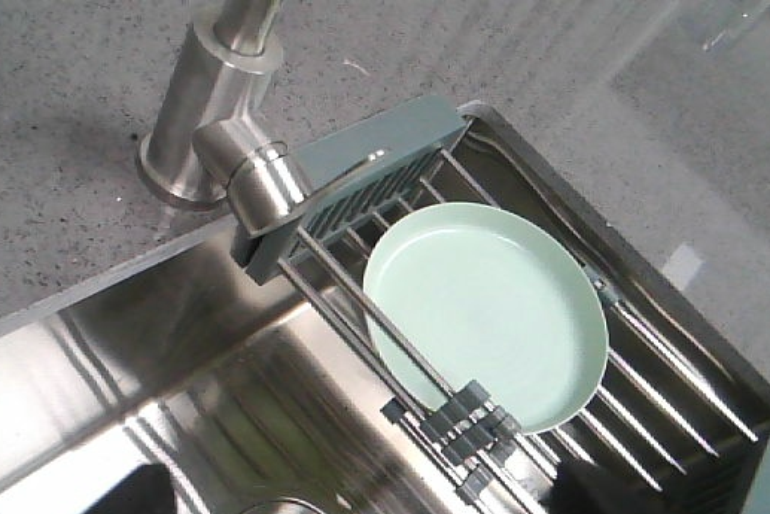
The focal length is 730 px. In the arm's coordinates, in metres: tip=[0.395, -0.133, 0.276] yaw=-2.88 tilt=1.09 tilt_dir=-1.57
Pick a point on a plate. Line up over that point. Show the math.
Plate: at (489, 319)
Going straight down, the gripper lands: below the picture
Offset right in the picture: about 0.230 m
Offset up in the picture: about 0.287 m
Picture right, in the arm's axes = (cos(yaw), sin(yaw)) = (cos(-2.88), sin(-2.88)) = (-0.966, -0.259)
Picture up, in the arm's axes = (-sin(yaw), cos(yaw)) = (0.259, -0.966)
Move = offset right * picture right + offset up * picture up = 0.230 * (-0.966, -0.259) + 0.287 * (0.259, -0.966) = (-0.148, -0.337) m
Goal = tip + move = (0.395, -0.133) + (-0.148, -0.337) = (0.247, -0.470) m
Length of the move = sqrt((-0.148)^2 + (-0.337)^2) = 0.368 m
Lined up already (within 0.02 m)? 0.368 >= 0.02, so no
